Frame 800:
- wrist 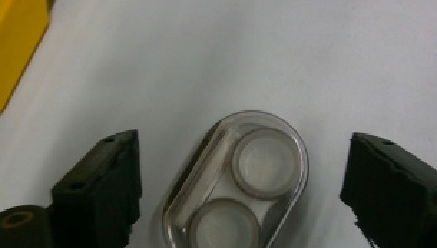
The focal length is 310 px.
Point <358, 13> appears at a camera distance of 5.5in.
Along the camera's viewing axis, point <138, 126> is 5.4in out.
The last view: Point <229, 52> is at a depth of 5.5in.
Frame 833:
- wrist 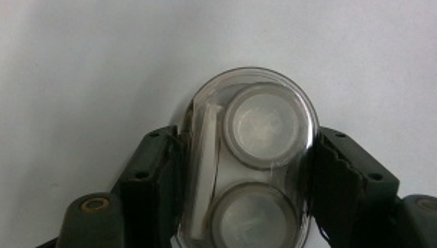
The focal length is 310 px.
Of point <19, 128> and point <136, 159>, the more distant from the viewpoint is point <19, 128>.
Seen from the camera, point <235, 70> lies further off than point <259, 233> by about 1.0in.
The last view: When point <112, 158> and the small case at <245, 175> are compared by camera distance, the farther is point <112, 158>.
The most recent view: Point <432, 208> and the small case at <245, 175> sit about 1.6in from each other.
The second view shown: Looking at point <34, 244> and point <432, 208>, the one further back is point <34, 244>.
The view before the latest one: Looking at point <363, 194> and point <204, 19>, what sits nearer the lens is point <363, 194>.
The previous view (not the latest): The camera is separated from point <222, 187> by 4.4in.
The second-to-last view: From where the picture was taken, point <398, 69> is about 5.2in away.
